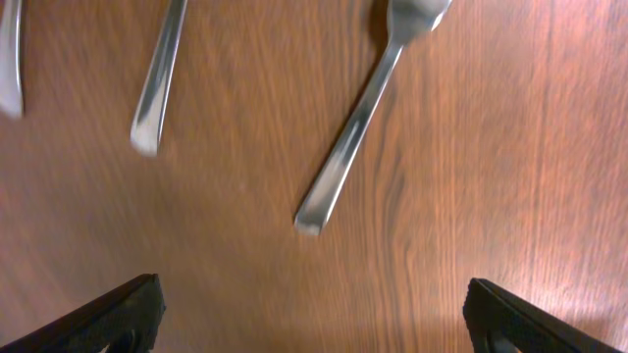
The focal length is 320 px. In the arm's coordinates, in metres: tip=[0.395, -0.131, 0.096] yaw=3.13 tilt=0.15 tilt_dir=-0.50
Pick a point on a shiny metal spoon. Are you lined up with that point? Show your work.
Shiny metal spoon: pixel (415, 15)
Going straight down, the gripper lands at: (335, 175)
Gap right in the image ~ 0.035 m
Gap up in the image ~ 0.084 m
Image right, in the arm's axes = (cos(yaw), sin(yaw)) = (cos(3.13), sin(3.13)) = (-1.000, 0.012)
Image up, in the arm's axes = (-sin(yaw), cos(yaw)) = (-0.012, -1.000)
Move = gap right * image right + gap up * image up = 0.035 * (-1.000, 0.012) + 0.084 * (-0.012, -1.000) = (-0.036, -0.084) m
New position = tip + move = (0.395, -0.131) + (-0.036, -0.084) = (0.359, -0.215) m
Length of the move = sqrt((-0.036)**2 + (-0.084)**2) = 0.091 m
Lined up (within 0.02 m)? 0.091 >= 0.02, so no
